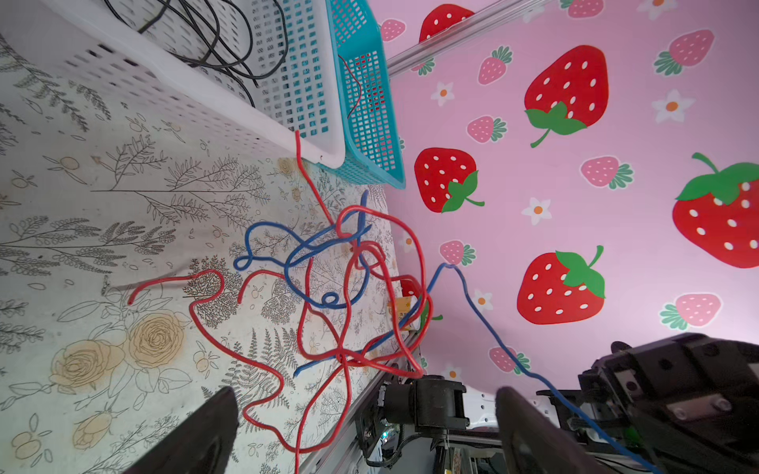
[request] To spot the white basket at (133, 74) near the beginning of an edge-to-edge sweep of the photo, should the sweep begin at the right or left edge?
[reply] left
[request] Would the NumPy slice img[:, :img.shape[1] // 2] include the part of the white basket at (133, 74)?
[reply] yes
